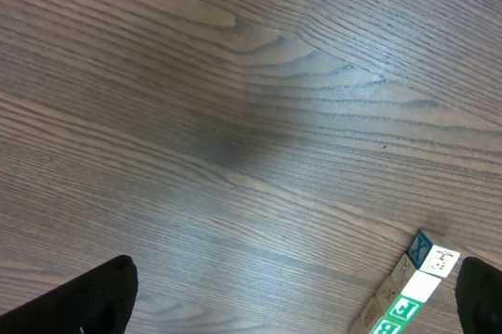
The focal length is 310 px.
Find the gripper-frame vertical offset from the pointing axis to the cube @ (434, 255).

down by 128 mm

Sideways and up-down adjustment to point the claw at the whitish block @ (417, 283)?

right by 121 mm; down by 159 mm

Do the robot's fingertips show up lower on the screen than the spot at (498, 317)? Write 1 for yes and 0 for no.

0

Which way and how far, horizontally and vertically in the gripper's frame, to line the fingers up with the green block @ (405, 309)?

right by 113 mm; down by 188 mm

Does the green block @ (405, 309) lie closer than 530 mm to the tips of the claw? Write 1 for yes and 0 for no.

1

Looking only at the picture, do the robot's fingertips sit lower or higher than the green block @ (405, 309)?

higher

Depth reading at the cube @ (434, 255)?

284 mm

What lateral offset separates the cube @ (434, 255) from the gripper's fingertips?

right by 133 mm

